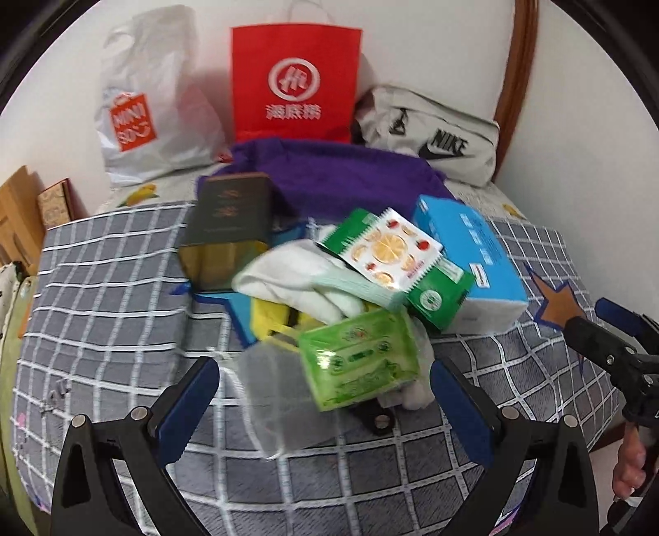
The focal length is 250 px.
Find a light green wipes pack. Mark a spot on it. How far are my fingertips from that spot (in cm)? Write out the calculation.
Where the fingertips would meet: pixel (324, 352), depth ≈ 13.1 cm
Light green wipes pack: pixel (358, 363), depth ≈ 15.2 cm
Forward = object depth − fingertip depth = 15.2 − 13.1 = 2.1 cm
Right of the fingertips ≈ 2.1 cm
Down from the fingertips ≈ 1.3 cm
Straight-line distance = √(forward² + right² + down²) = √(2.1² + 2.1² + 1.3²) = 3.2 cm
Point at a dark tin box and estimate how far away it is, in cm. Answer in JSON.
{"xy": [227, 231], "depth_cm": 18.8}
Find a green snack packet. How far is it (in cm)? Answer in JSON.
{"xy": [437, 289], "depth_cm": 18.5}
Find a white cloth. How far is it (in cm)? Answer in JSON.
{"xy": [297, 280], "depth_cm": 16.8}
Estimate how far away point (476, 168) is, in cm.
44.0
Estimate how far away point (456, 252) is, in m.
0.21
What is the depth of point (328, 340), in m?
0.16
